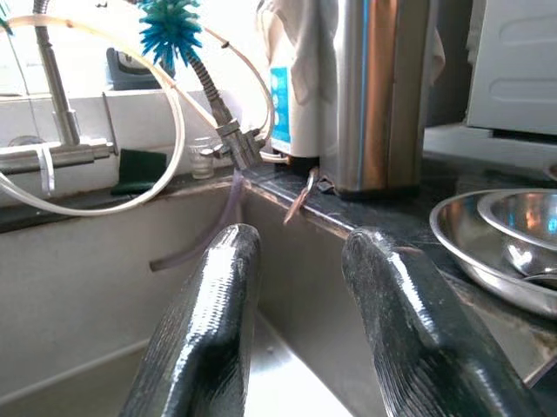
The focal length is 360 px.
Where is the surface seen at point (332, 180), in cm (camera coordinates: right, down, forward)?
(6.3, -3.3, 44.0)

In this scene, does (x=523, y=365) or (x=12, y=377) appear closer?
(x=523, y=365)

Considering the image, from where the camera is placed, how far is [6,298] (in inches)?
16.41

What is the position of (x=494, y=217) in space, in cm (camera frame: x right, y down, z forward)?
(14.8, 0.8, 24.1)

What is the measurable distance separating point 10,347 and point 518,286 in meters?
0.542

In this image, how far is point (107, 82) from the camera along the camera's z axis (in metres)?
0.514

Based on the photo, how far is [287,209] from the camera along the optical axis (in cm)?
42.5

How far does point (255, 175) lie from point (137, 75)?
0.229 m

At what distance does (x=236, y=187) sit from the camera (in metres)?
0.527

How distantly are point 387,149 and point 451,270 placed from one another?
183mm

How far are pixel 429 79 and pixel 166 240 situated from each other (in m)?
0.400

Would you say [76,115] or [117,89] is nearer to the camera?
[76,115]

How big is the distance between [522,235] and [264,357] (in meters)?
0.381

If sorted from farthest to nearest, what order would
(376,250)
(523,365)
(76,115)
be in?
(76,115) > (523,365) > (376,250)

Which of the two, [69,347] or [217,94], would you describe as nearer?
[217,94]

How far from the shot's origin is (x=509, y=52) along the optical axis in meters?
0.561

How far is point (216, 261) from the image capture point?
73 millimetres

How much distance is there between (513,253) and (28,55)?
1.732 ft

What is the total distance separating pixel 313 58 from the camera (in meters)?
0.439

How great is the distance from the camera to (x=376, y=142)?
15.67 inches

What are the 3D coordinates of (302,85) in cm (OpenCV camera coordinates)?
(2.7, -15.6, 45.2)

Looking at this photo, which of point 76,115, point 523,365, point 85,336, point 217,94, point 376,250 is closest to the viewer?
point 376,250

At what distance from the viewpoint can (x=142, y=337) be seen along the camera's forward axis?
20.49 inches
